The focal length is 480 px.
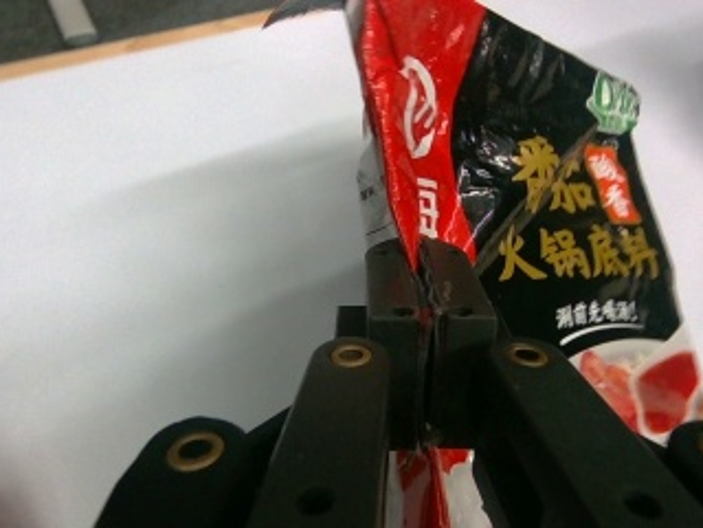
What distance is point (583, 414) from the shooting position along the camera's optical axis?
0.196ft

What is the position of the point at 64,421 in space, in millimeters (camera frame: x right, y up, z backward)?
(-95, -52, -160)

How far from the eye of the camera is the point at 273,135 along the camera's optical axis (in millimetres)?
236

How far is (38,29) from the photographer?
1153 mm

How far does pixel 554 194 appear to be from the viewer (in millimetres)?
143

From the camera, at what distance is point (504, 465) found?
0.070 meters

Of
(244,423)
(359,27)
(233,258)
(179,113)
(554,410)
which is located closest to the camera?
(554,410)

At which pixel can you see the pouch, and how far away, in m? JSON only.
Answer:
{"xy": [548, 207], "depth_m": 0.140}

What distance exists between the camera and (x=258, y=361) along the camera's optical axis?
0.585ft

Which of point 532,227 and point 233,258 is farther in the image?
point 233,258

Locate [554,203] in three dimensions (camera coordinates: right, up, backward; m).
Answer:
(0.062, 0.018, -0.142)

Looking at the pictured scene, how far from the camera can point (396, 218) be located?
0.101 m

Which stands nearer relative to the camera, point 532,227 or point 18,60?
point 532,227

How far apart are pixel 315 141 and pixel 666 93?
0.235m

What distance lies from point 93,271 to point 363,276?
106 millimetres

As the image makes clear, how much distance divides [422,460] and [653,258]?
119 mm

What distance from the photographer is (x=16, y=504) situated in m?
0.146

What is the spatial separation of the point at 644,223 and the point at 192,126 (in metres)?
0.198
